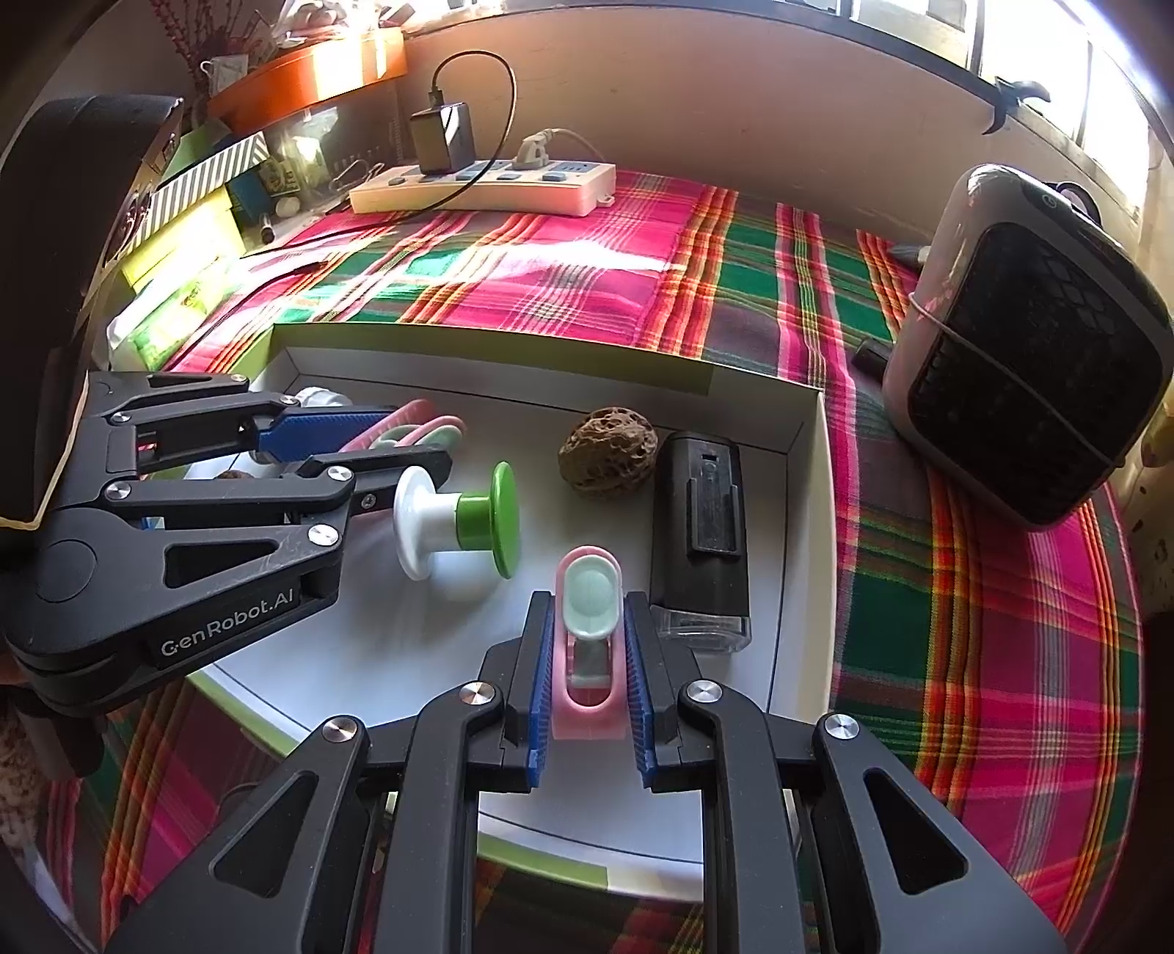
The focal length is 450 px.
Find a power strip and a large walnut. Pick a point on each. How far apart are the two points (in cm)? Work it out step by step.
Power strip: at (485, 188), depth ≈ 29.0 cm
Large walnut: at (607, 453), depth ≈ 13.0 cm
Difference across the image ≈ 24.2 cm
Depth difference = 29.0 − 13.0 = 16.0 cm
Straight-line distance = √(difference across the image² + depth difference²) = √(24.2² + 16.0²) = 29.0 cm
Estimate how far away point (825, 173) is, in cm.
31.6
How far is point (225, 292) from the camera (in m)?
0.26
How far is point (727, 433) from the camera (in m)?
0.16
